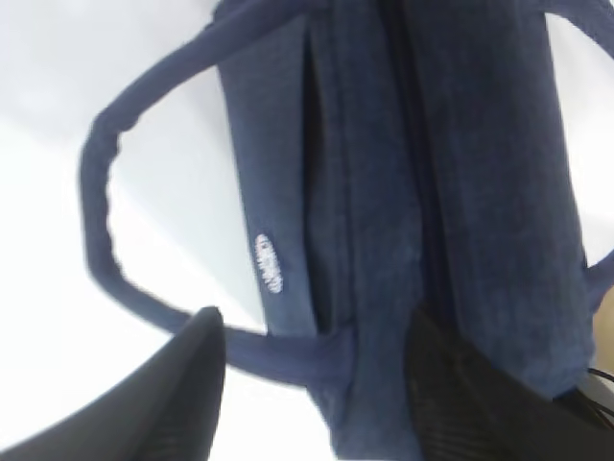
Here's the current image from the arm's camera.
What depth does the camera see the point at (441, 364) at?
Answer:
93 mm
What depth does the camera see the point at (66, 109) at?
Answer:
287 mm
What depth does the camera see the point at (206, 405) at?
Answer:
102 mm
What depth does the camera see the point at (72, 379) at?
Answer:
318 mm
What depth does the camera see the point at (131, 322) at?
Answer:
317 mm
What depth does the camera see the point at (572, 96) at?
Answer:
332 mm
